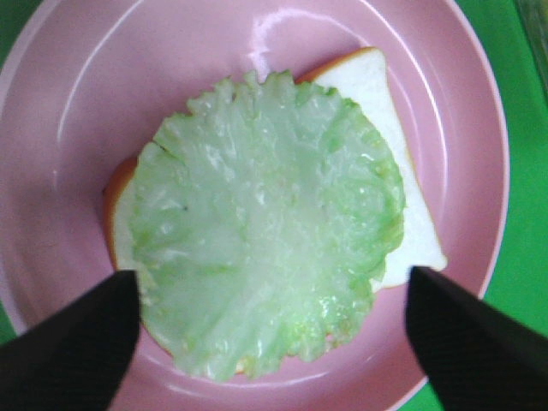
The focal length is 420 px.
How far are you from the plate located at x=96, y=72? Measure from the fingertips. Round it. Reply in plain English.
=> The distance from the fingertips to the plate located at x=96, y=72 is 10 cm.
